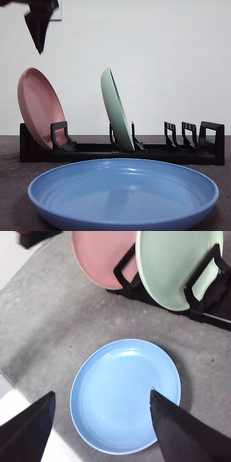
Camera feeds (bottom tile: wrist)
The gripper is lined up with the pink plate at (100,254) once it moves 0.2 cm to the left and 8.6 cm up.
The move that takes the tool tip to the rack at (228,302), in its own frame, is 22.0 cm to the right, 0.4 cm up and 27.8 cm forward.
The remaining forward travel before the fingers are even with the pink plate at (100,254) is 41.8 cm.
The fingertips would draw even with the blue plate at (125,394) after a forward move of 22.0 cm.
